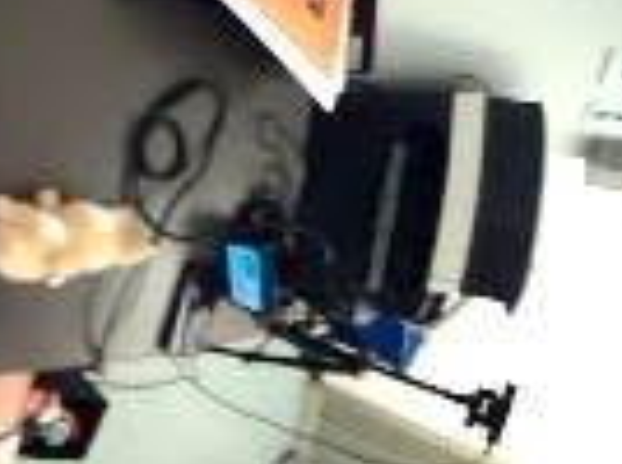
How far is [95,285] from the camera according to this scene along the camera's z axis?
356 millimetres

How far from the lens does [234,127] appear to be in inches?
19.79

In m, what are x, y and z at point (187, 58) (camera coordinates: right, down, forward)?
(-0.147, -0.228, 0.402)

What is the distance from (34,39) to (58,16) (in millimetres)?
37

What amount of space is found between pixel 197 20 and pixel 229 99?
0.402 ft

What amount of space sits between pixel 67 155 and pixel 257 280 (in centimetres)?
31.7

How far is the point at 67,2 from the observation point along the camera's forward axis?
0.826 ft

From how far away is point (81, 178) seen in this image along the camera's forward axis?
1.033 ft

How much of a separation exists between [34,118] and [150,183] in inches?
6.46

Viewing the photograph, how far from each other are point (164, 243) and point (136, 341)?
14.4 cm

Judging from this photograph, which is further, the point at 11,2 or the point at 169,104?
the point at 169,104

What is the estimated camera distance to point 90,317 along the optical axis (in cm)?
35.9

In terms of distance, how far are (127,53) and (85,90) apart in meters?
0.070

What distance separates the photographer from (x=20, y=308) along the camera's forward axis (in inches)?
11.00

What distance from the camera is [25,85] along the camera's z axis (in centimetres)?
24.0

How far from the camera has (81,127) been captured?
0.303 meters

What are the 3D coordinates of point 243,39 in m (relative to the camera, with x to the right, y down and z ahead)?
(-0.086, -0.290, 0.479)

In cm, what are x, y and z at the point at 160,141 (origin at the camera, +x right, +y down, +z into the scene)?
(-18.1, -11.3, 39.5)

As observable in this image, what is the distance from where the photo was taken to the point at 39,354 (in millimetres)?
308
